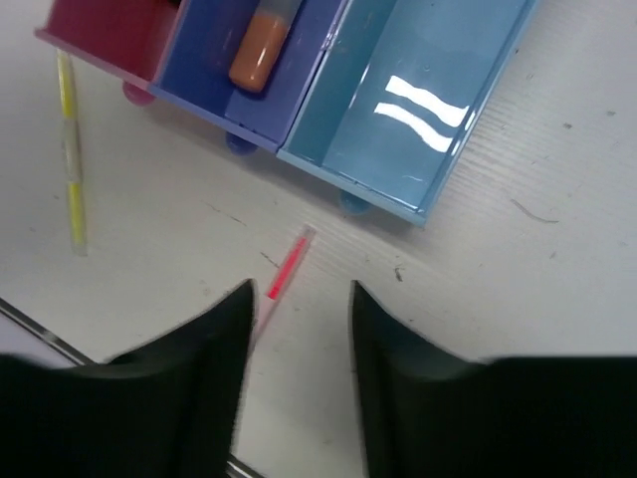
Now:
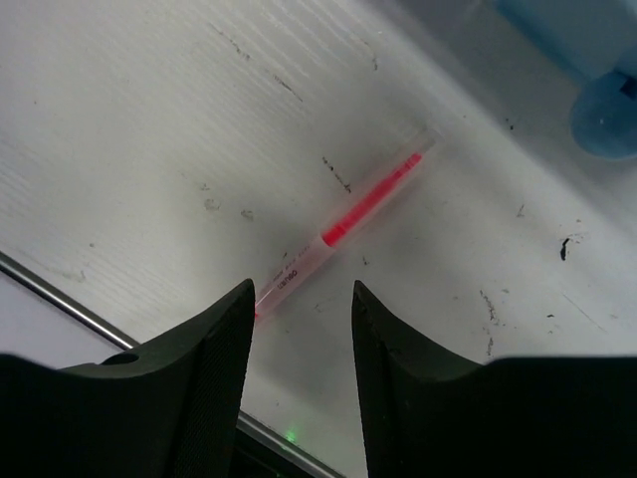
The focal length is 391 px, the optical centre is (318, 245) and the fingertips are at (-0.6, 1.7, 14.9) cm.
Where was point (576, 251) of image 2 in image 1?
[406, 274]
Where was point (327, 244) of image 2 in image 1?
[271, 298]
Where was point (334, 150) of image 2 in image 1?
[266, 247]
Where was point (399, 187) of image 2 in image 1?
[301, 258]
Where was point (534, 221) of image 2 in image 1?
[376, 262]
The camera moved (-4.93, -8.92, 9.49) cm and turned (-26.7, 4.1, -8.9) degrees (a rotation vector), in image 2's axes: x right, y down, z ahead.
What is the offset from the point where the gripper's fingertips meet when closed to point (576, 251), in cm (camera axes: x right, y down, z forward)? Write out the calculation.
Same point in image 1: (406, 274)
Lens distortion: small
With the camera's turn undone = (406, 274) rotated by (26.7, -4.1, 8.9) degrees = (391, 98)
Disparity in x = 391 − 576 = -185 px
Pixels from centre = 391 − 318 = 73 px
Depth = (focal length × move right − pixels from centre × move ahead) / disparity = (391 × (-4.93) − 73 × 9.49) / (-185) = (-1927.63 − 692.77) / (-185) = -2620.4 / (-185) = 14.2 cm
Right of the camera = (x − centre x) × depth / focal length = (576 − 318) × 14.2 / 391 = 9.4 cm
Down from the camera = (y − centre y) × depth / focal length = (251 − 245) × 14.2 / 391 = 0.2 cm
From the fingertips = (right, down, depth) − fingertips = (9.4, 0.2, 14.2) − (-0.6, 1.7, 14.9) = (10.0, -1.5, -0.7) cm
Between the fingers? no
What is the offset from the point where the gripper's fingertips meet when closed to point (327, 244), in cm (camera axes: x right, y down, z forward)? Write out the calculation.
Same point in image 1: (271, 298)
Lens distortion: small
With the camera's turn undone = (271, 298) rotated by (26.7, -4.1, 8.9) degrees = (245, 100)
Disparity in y = 100 − 244 = -144 px
Pixels from centre = 100 − 245 = -145 px
Depth = (focal length × move down − pixels from centre × move ahead) / disparity = (391 × (-8.92) − (-145) × 9.49) / (-144) = (-3487.72 − (-1376.05)) / (-144) = -2111.67 / (-144) = 14.7 cm
Right of the camera = (x − centre x) × depth / focal length = (327 − 318) × 14.7 / 391 = 0.3 cm
Down from the camera = (y − centre y) × depth / focal length = (244 − 245) × 14.7 / 391 = 0.0 cm
From the fingertips = (right, down, depth) − fingertips = (0.3, 0.0, 14.7) − (-0.6, 1.7, 14.9) = (0.9, -1.7, -0.2) cm
Between the fingers? maybe
